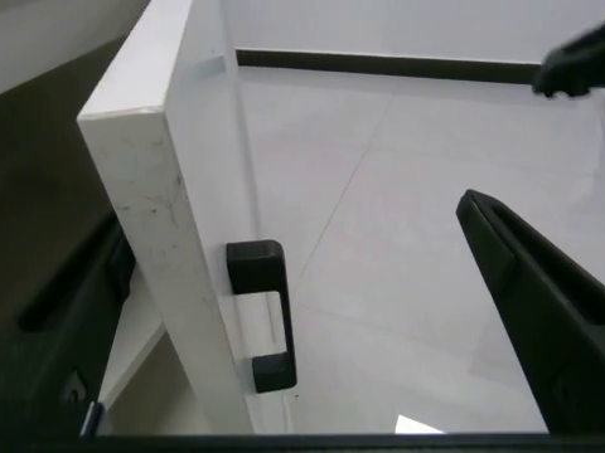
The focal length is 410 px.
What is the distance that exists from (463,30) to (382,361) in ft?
4.235

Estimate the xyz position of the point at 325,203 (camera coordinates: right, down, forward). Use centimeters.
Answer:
(6.3, -6.4, 116.3)

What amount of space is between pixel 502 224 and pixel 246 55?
1939mm

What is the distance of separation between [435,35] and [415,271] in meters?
1.049

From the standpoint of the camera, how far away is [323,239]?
1059 mm

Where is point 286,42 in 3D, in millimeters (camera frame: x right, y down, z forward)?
(-71, -809, 1807)

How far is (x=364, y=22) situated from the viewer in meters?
1.614

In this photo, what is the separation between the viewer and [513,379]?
0.731 m

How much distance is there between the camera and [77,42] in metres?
0.307

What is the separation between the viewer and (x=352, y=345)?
2.683ft

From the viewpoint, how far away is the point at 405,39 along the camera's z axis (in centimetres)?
160.2

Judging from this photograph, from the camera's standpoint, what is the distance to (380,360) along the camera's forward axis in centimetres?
79.4

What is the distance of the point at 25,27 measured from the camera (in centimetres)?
26.4

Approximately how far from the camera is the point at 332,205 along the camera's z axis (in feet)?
3.788

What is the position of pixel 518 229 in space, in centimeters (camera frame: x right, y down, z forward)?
(5.7, 0.1, 11.2)
